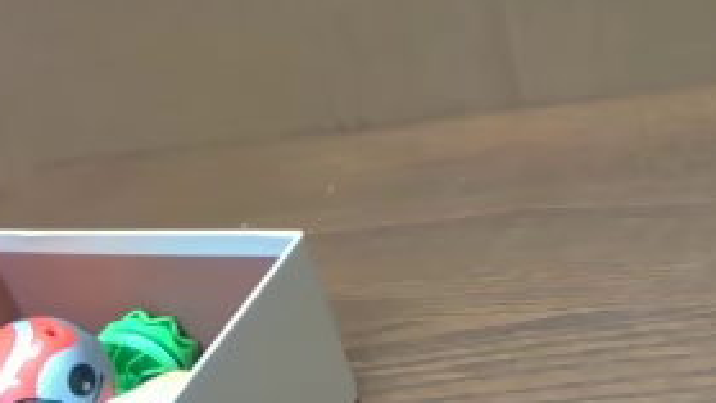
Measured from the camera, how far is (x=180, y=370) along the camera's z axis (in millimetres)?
391

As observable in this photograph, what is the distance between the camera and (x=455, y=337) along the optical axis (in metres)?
0.41

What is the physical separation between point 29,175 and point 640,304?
566 millimetres

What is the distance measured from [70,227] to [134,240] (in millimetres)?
278

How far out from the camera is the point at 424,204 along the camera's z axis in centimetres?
53.5

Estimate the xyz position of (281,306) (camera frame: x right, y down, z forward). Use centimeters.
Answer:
(-2.8, 4.0, 33.0)

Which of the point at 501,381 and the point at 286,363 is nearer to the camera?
the point at 286,363

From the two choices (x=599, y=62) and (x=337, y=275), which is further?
(x=599, y=62)

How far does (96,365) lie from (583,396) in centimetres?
20.0

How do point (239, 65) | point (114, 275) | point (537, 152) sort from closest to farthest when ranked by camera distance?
point (114, 275), point (537, 152), point (239, 65)

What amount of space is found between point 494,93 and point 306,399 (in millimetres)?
346

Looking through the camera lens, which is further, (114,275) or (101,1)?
(101,1)

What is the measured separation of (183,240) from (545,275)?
184mm

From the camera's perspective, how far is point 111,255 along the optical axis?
0.40 meters

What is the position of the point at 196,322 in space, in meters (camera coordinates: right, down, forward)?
(-0.075, 0.056, 0.410)

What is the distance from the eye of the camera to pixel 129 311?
0.42 m

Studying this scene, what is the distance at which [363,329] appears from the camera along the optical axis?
438 mm

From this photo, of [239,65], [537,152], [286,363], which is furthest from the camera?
[239,65]

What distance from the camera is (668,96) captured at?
57.5cm

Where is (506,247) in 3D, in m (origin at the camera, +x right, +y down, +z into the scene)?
(0.085, 0.026, 0.465)

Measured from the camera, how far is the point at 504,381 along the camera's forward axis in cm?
37.6

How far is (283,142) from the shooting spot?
688 millimetres

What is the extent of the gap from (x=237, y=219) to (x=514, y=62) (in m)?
0.23
